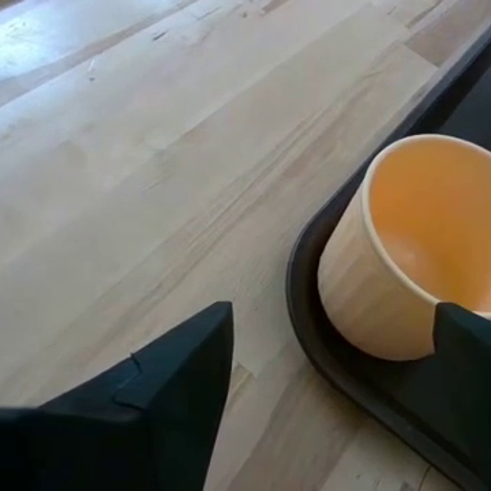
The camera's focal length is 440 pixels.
does the cup at x=448, y=253 fall within 30 cm of gripper tips
Answer yes or no.
Answer:
Yes.
